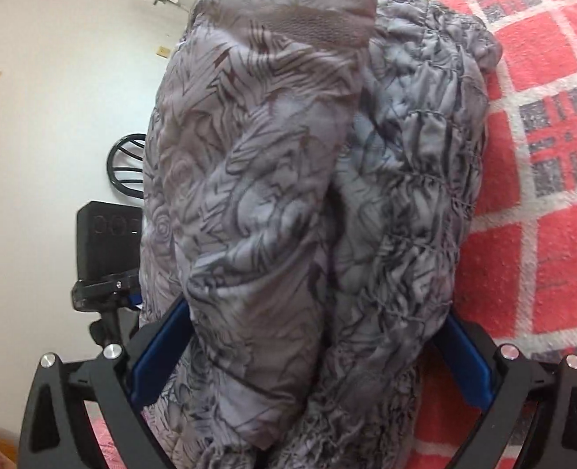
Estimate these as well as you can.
Prompt: Now find how far the surface at (159, 23) is from the surface at (445, 174). Measure in cm.
Response: 214.4 cm

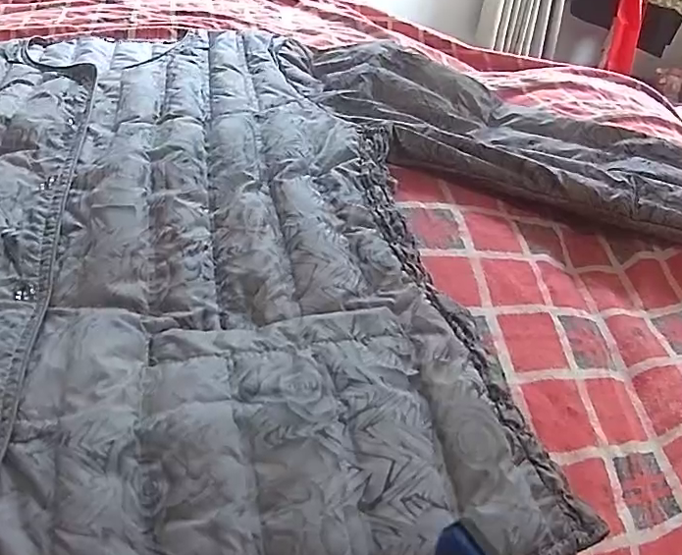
Prompt: Now find how far the surface at (607, 279) is from the surface at (89, 250). Measure in cm.
Response: 35.4 cm

